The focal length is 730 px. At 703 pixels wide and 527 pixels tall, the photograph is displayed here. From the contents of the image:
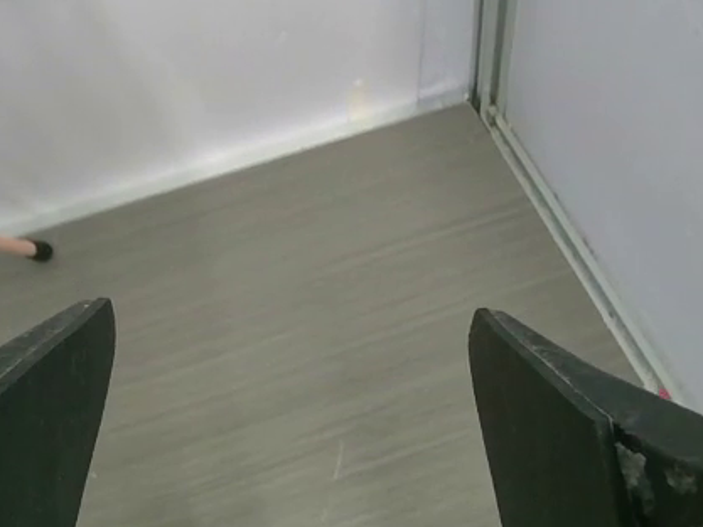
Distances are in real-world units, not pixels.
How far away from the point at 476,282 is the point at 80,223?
15.19 inches

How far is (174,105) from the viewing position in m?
0.677

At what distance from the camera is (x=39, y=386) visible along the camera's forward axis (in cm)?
11.0

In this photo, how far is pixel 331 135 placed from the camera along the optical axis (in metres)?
0.744

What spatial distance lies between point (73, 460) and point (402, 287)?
1.696 ft

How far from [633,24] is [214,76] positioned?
0.359 m

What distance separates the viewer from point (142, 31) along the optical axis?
1.998 ft

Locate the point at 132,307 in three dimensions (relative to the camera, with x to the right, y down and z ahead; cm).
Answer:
(-19.8, 3.9, 64.4)

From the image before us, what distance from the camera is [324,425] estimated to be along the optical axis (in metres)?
0.570

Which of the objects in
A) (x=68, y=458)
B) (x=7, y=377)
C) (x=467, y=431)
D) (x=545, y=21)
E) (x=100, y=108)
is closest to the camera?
(x=7, y=377)

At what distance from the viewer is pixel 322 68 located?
700 mm

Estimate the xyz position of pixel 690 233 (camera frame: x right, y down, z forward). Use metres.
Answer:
(0.229, -0.021, 0.511)

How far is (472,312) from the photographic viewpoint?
616mm

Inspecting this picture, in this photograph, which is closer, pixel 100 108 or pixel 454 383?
pixel 454 383

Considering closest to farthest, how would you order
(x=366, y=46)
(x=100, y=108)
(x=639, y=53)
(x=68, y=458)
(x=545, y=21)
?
1. (x=68, y=458)
2. (x=639, y=53)
3. (x=545, y=21)
4. (x=100, y=108)
5. (x=366, y=46)

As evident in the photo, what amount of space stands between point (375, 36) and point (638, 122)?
10.63 inches

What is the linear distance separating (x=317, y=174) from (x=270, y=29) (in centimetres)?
14.6

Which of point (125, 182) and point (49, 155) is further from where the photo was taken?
point (125, 182)

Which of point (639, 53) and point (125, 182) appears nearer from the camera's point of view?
point (639, 53)

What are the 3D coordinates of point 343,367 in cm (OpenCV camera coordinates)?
(-0.8, 8.4, 59.6)

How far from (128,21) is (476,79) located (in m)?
0.354

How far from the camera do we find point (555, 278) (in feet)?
2.062

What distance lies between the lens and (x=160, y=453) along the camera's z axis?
0.566m
